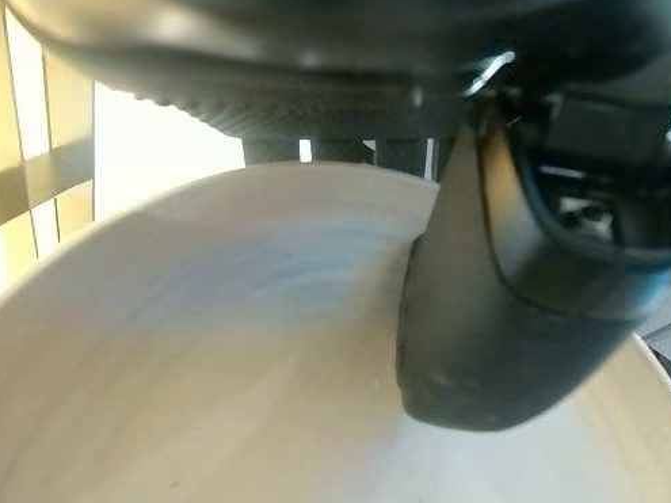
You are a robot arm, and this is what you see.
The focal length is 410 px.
Which is farther from the spot the photo was taken from, the spot at pixel (182, 384) or the spot at pixel (416, 289)?
Answer:
The spot at pixel (182, 384).
So is the spot at pixel (278, 433) further from the camera than 140 mm, would you say?
Answer:
No.
What's the range from the camera to the spot at pixel (283, 218)? (Unit: mm)
Answer:
94 mm.
Need depth of the spot at pixel (302, 182) from the camera. (Unit: mm)
Answer:
90 mm.
Quick one: depth of the spot at pixel (340, 197)? (Unit: mm)
Answer:
93 mm.
I need to know if the spot at pixel (308, 305) is closer than 55 mm to the camera.
Answer:
No.
